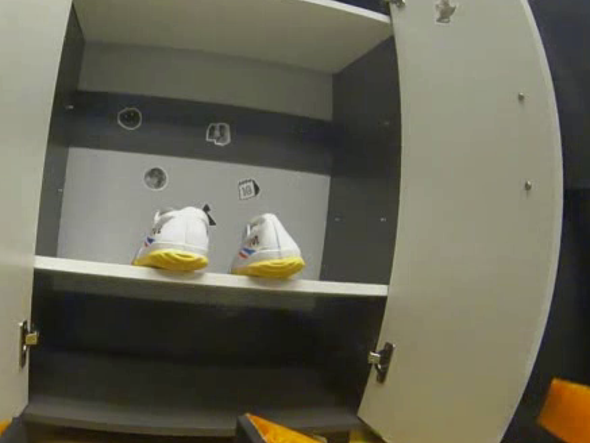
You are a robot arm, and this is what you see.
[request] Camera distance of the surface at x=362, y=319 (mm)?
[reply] 601 mm
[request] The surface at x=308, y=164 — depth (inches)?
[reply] 31.3 in
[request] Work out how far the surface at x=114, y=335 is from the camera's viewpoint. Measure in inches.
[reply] 25.1 in
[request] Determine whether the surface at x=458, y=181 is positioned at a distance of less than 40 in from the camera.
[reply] Yep
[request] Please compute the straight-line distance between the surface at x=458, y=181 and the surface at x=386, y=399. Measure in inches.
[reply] 11.8 in
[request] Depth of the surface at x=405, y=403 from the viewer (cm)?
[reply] 46.1 cm
